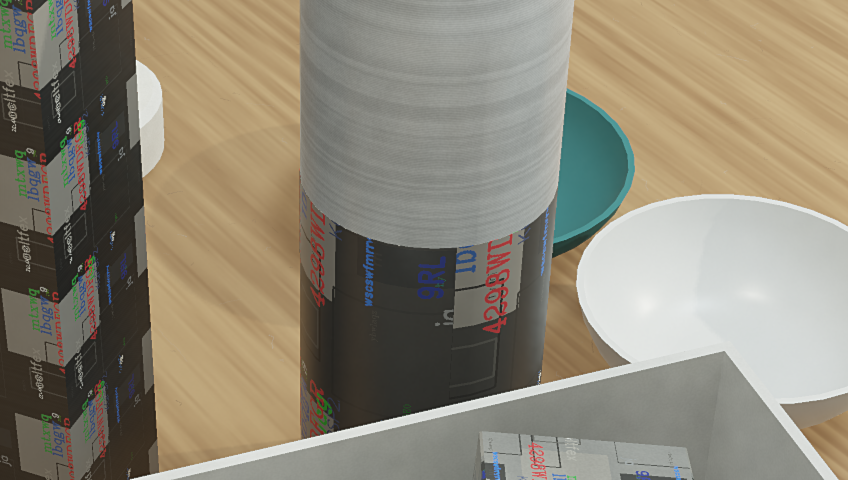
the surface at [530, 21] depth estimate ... 25.1 inches
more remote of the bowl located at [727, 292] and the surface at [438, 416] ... the bowl located at [727, 292]
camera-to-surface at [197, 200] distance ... 37.7 inches
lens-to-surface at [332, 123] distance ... 26.1 inches
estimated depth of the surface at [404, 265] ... 26.8 inches
